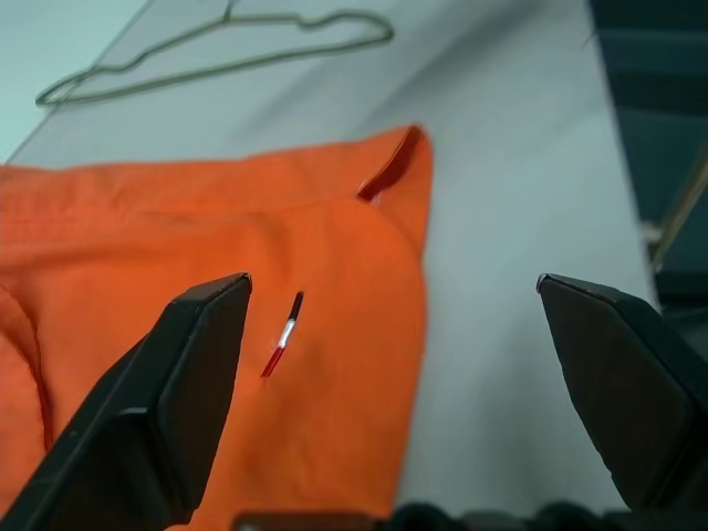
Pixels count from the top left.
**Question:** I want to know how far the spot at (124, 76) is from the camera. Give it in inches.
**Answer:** Maybe 13.8 in.

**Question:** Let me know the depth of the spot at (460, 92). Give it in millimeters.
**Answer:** Approximately 230 mm.

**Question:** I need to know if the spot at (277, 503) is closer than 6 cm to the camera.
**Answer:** No

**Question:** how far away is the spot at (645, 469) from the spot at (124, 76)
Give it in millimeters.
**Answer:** Close to 413 mm.

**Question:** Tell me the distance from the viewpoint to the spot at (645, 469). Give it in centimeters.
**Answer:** Maybe 6.8 cm.

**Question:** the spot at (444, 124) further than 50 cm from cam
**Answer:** No

